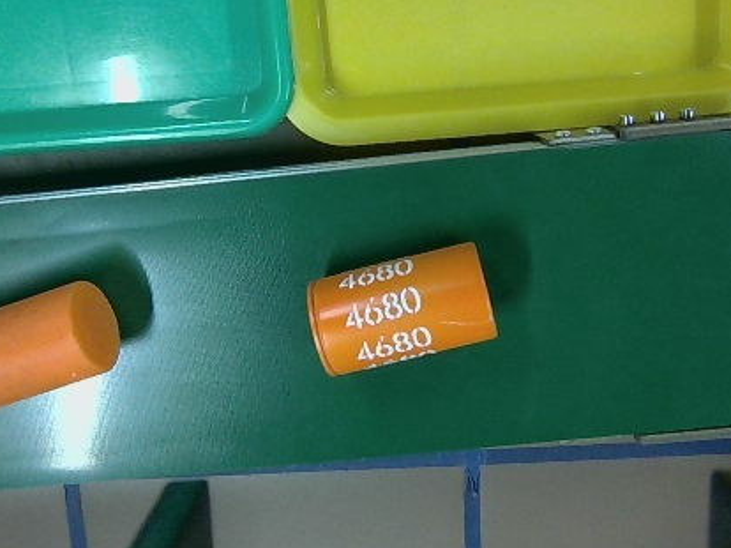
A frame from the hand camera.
1. Q: how far are the fingertips from the plain orange cylinder at pixel (23, 349) (mm)? Roughly is fine.
That's about 288 mm.
